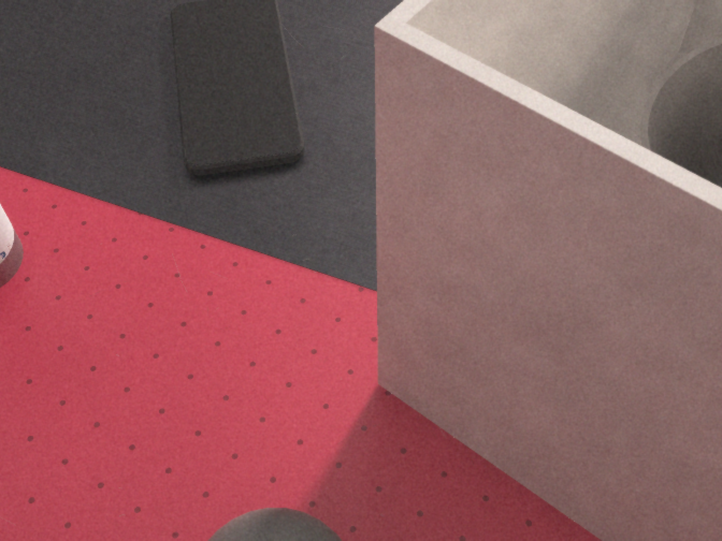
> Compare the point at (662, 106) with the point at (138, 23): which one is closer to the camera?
The point at (662, 106) sits closer.
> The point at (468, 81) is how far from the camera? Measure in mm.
It's about 246 millimetres away.
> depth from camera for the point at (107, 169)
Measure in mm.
The camera is 517 millimetres from the point at (107, 169).
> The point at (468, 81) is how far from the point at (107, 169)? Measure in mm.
The distance is about 321 millimetres.
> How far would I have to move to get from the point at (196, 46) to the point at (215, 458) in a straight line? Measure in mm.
About 266 millimetres apart.
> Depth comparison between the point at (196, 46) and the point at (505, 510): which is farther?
Farther: the point at (196, 46)
